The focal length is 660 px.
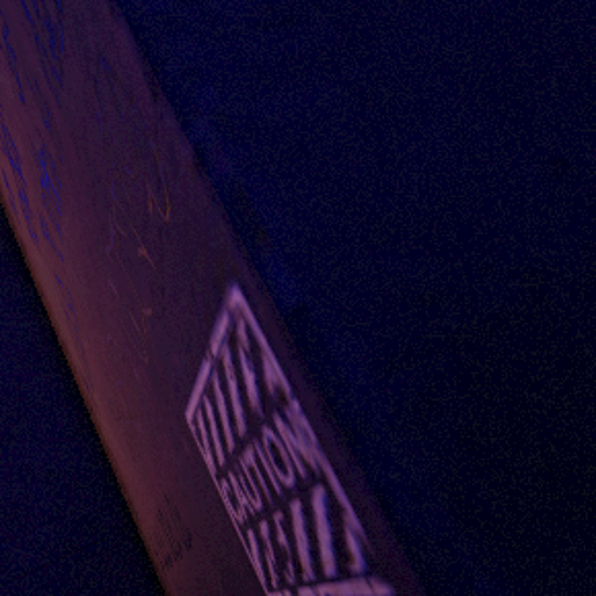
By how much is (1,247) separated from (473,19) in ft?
17.5

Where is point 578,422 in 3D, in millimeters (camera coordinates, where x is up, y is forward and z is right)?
(-202, 1067, 431)

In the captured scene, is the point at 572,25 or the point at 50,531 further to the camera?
the point at 50,531

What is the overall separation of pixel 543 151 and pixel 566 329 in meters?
0.36

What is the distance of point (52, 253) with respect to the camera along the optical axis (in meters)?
3.65

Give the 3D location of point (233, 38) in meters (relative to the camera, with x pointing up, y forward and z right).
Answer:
(0.46, 1.25, -0.13)

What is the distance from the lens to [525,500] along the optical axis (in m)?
0.98

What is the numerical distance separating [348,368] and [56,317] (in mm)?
4356

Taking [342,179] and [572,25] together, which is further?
[572,25]

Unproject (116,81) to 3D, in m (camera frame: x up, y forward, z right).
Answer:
(0.45, 1.43, -0.40)

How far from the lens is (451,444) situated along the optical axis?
993mm

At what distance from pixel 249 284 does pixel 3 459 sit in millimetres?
4693

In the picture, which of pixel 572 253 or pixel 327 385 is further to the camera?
pixel 572 253

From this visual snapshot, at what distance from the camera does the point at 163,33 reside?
3.98 feet

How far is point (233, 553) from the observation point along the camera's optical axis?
2001mm

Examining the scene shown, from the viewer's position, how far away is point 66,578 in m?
4.71

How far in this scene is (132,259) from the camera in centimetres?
187

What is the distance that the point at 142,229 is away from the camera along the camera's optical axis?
165cm

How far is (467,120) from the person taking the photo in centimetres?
130

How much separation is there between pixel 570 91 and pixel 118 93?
91 cm

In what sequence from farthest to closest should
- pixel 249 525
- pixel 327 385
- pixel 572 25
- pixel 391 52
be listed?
pixel 249 525, pixel 572 25, pixel 391 52, pixel 327 385

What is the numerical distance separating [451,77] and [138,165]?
0.67 metres

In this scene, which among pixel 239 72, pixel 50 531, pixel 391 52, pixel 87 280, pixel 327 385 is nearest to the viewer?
pixel 327 385
